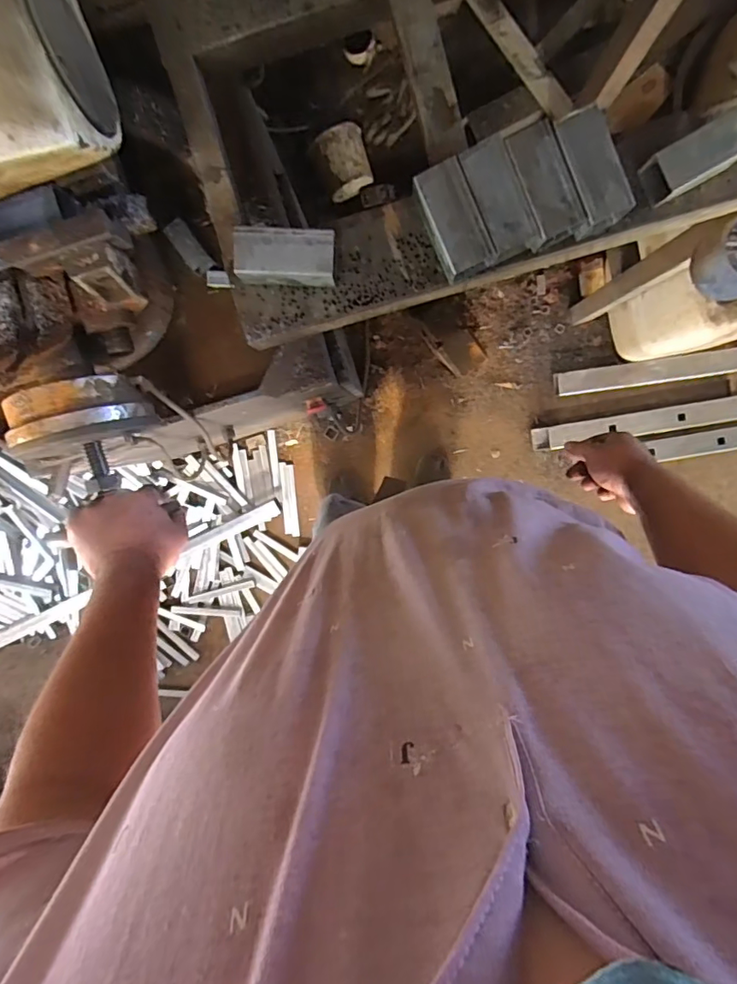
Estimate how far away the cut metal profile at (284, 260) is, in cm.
53.6
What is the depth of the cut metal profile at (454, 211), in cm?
52.2
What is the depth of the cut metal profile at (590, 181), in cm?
51.0
